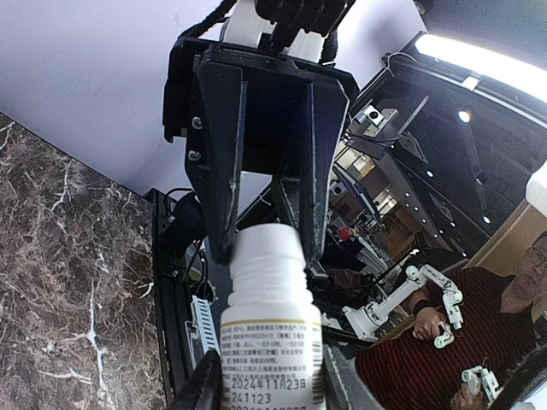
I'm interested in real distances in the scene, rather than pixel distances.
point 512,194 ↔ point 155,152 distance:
4.610m
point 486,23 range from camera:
1.955m
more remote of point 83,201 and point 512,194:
Point 512,194
